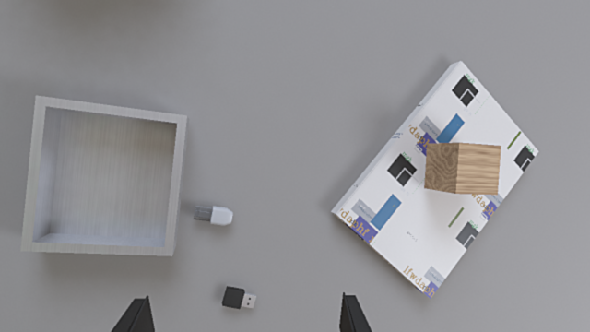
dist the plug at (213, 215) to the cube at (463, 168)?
0.229 m.
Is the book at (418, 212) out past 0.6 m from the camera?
No.
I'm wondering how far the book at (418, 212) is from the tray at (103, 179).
0.299 m.
